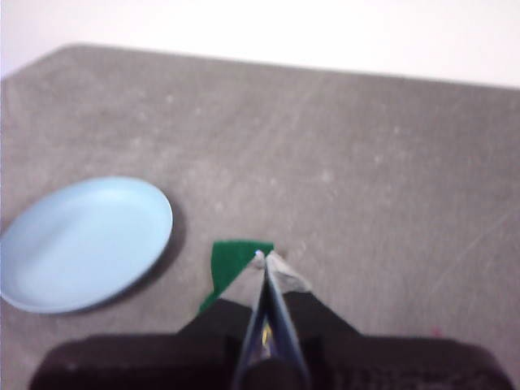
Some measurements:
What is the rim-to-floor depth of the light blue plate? 21 millimetres
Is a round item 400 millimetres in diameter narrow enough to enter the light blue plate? nope
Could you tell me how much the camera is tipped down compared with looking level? 43°
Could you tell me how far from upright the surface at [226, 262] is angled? 76°
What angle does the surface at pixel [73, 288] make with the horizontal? 4°
